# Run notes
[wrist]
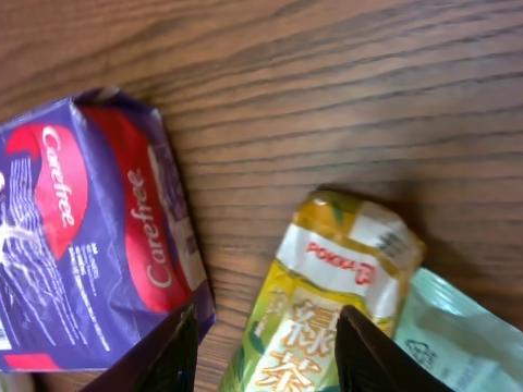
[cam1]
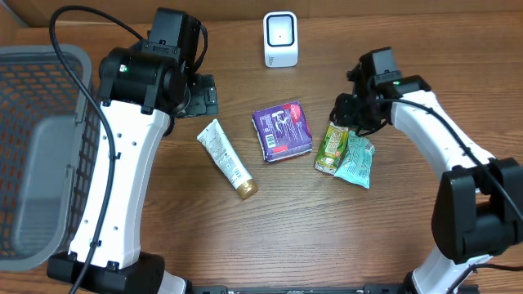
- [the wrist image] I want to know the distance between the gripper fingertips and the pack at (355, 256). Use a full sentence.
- The gap from the gripper tips to the pack at (355, 256) is around 4.3 cm.
